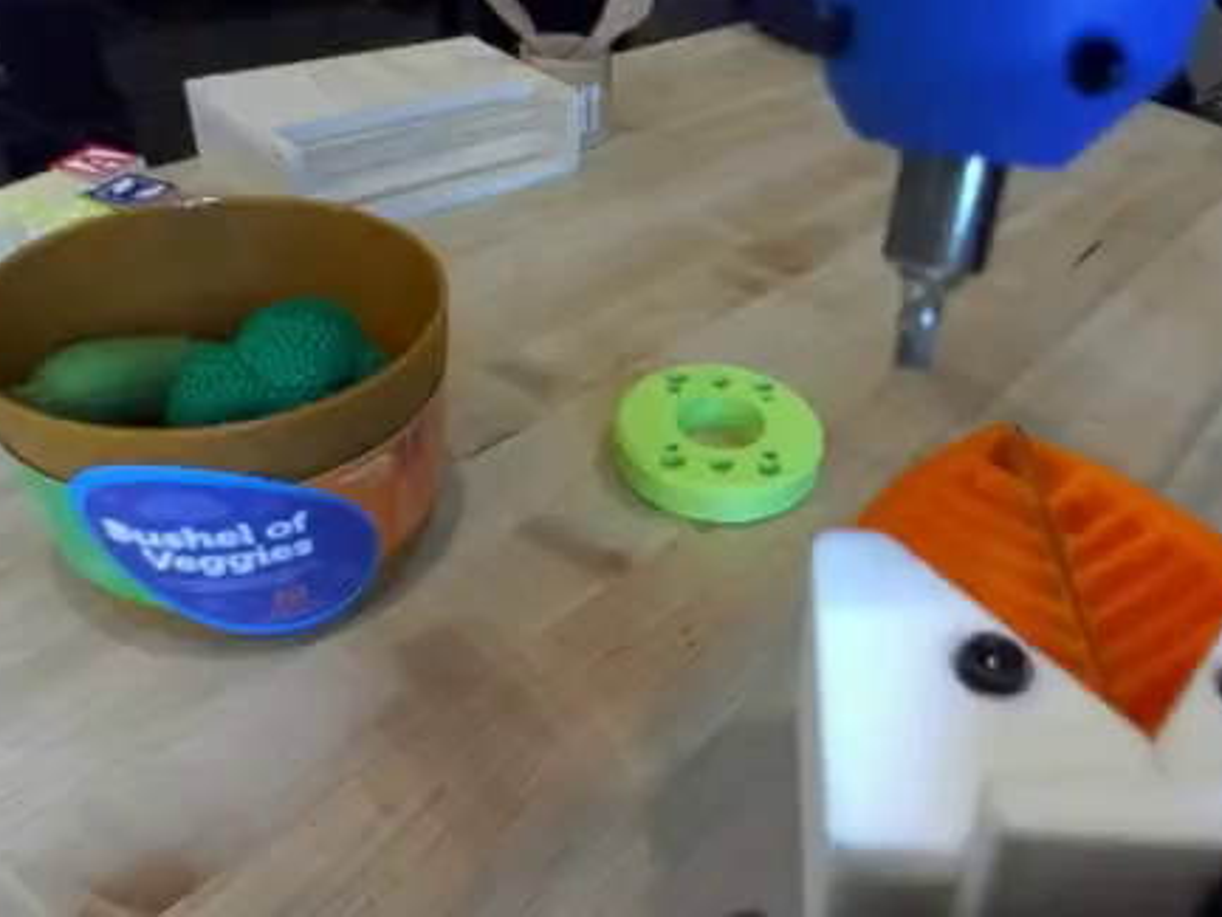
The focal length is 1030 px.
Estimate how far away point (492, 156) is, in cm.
62.1
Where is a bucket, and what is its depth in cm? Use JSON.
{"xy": [238, 523], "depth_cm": 29.5}
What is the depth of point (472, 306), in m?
0.519
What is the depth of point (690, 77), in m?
0.829
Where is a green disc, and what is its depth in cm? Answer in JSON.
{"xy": [715, 433], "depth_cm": 44.8}
